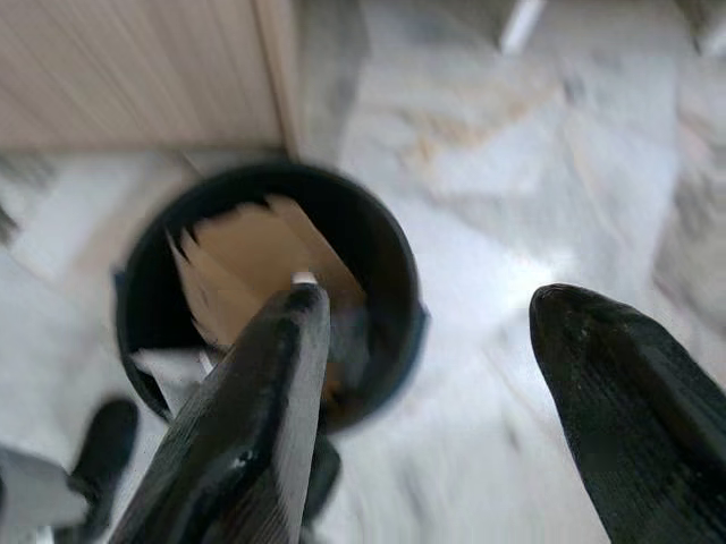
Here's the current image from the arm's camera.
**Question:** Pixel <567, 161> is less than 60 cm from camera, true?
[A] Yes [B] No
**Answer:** B

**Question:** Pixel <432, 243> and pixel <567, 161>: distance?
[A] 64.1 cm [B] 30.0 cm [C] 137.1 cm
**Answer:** B

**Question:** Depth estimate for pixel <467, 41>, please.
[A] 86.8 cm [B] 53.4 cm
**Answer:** A

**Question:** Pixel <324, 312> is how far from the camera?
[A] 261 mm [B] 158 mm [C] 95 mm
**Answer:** C

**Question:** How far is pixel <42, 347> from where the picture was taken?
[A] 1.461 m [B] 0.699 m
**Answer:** B

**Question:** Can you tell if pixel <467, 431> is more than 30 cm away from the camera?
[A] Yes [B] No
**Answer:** A

